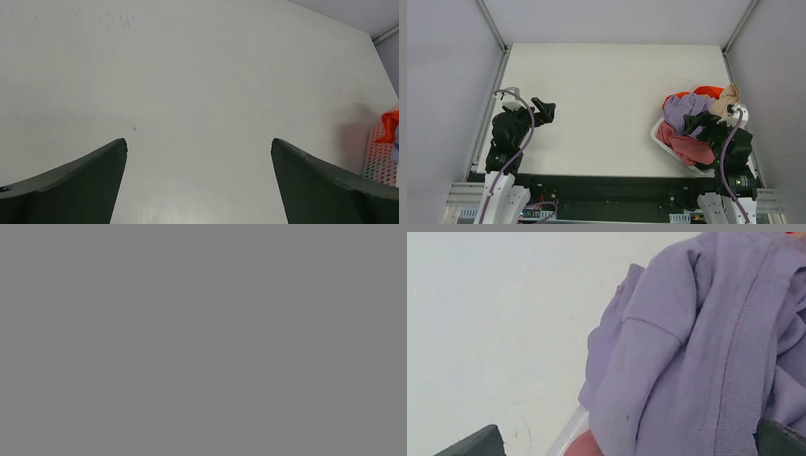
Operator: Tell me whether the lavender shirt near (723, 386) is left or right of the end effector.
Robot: Right.
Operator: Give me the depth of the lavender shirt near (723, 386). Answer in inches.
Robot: 7.4 in.
